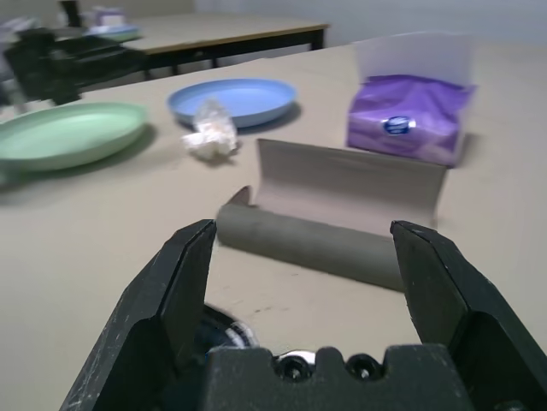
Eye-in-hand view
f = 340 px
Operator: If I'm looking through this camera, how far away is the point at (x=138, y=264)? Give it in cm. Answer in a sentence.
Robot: The point at (x=138, y=264) has a depth from the camera of 23.5 centimeters.
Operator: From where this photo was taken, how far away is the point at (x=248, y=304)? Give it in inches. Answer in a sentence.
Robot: The point at (x=248, y=304) lies at roughly 8.0 inches from the camera.
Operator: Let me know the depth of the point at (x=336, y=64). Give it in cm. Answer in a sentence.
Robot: Relative to the camera, the point at (x=336, y=64) sits at a depth of 75.8 centimeters.
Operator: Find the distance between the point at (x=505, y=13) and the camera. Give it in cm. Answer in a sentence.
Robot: The distance between the lens and the point at (x=505, y=13) is 120.6 centimeters.
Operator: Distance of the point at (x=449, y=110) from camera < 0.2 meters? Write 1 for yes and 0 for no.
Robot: 0
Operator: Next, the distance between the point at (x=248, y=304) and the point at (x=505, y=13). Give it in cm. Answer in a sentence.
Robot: Measured point to point, the point at (x=248, y=304) and the point at (x=505, y=13) are 152.1 centimeters apart.
